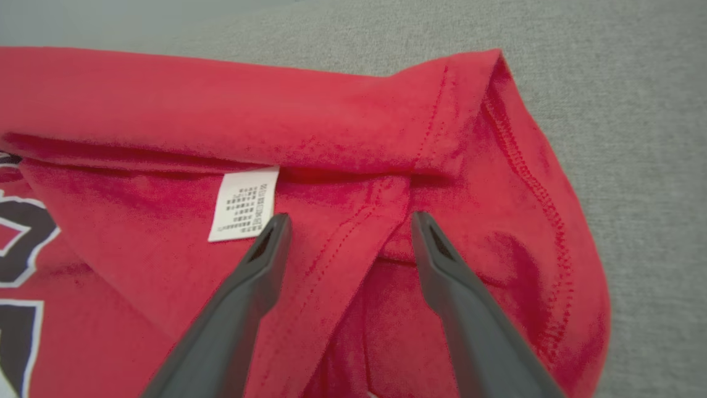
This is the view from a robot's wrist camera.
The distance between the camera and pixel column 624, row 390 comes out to 0.089 m.
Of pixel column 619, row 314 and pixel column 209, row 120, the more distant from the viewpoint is pixel column 209, row 120.
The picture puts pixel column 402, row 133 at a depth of 0.117 m.
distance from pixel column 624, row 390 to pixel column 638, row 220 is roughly 0.057 m
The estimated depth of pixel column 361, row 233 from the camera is 0.109 m.
